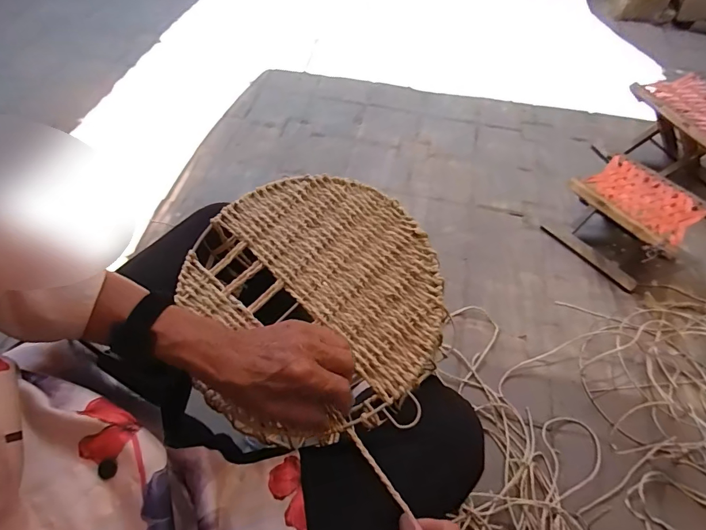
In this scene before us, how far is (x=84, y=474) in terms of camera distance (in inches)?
10.21

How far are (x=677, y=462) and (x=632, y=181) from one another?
2.205 ft

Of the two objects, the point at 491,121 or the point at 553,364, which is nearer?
the point at 553,364

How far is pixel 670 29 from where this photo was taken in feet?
6.82

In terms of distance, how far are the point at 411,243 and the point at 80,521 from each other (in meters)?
0.36

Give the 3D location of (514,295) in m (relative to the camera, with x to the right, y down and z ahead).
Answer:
(0.421, 0.079, 1.072)

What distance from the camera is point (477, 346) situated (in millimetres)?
970

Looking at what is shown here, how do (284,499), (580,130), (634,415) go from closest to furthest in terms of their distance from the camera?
(284,499) → (634,415) → (580,130)

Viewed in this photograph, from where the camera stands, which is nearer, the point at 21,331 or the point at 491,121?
the point at 21,331

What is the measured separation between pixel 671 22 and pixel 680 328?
6.249 ft

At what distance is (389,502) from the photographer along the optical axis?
0.35 metres

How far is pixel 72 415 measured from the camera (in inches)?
10.47

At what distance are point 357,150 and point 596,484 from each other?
1114 mm

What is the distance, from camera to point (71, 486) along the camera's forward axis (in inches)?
9.96

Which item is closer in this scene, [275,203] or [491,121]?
[275,203]

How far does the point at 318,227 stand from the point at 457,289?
26.91 inches

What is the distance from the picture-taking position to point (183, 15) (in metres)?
1.94

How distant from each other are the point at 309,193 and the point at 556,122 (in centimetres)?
140.6

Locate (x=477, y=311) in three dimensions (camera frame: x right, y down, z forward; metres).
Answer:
(0.312, 0.117, 1.032)

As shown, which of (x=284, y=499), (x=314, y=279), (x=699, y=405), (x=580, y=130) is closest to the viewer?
(x=284, y=499)

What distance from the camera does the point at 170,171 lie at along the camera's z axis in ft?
7.03

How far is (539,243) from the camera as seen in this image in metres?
1.19

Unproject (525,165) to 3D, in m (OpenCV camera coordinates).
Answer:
(0.571, -0.333, 1.370)
